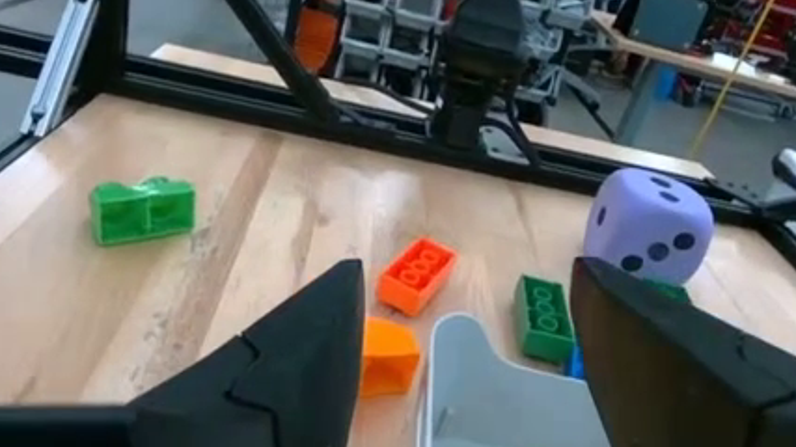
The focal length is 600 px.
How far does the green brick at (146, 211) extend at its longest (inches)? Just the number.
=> 2.5
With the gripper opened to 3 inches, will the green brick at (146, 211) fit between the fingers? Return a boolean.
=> true
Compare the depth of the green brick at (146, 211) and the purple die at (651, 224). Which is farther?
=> purple die
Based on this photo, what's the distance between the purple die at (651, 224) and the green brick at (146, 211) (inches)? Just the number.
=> 14.8
